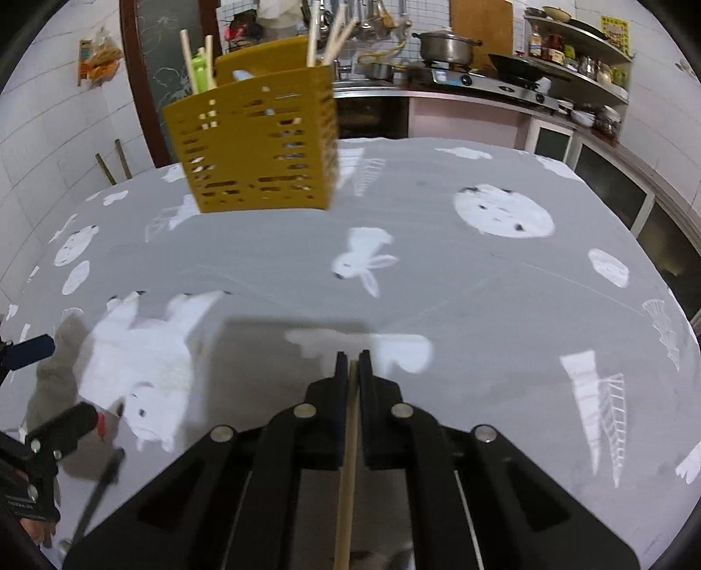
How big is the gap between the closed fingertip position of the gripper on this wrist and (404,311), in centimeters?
4.9

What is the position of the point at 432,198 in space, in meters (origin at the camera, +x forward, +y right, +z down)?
(0.239, 0.077, -0.085)

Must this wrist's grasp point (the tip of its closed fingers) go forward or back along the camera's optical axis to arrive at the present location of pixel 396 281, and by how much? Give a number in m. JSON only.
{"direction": "forward", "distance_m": 0.046}

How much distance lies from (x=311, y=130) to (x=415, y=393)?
19.7 cm

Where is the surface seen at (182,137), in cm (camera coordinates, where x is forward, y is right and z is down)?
(18.9, -15.9, -14.2)

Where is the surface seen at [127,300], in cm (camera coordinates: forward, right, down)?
(17.7, -19.8, 1.1)

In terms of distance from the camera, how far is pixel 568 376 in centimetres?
11.8

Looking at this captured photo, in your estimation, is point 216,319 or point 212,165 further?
point 212,165

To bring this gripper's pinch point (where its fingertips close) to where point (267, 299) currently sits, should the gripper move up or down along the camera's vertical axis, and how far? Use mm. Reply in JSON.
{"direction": "up", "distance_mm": 29}

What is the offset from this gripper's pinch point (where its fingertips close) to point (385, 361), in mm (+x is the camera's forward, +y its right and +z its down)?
(10, 17, 2)

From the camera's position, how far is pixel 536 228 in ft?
0.69

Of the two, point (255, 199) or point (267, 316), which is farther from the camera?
point (255, 199)

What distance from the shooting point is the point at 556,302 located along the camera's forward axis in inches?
6.06

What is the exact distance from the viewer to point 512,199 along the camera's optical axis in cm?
24.1

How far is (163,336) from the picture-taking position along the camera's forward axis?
0.501 feet

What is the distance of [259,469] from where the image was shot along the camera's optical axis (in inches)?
2.06

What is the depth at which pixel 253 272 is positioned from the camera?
18.8cm

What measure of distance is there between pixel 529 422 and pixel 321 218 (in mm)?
214

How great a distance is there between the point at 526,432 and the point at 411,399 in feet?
0.22

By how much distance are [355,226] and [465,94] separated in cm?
98.1

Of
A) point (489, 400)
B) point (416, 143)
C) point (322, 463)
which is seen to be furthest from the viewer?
point (416, 143)

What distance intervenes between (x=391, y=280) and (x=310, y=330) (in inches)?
2.45

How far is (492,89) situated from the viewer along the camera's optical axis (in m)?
0.77

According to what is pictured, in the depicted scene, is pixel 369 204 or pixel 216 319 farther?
pixel 369 204

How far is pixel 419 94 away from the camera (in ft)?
2.48

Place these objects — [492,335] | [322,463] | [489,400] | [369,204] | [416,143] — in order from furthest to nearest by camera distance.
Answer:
[416,143]
[369,204]
[492,335]
[489,400]
[322,463]

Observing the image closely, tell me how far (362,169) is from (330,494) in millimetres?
292
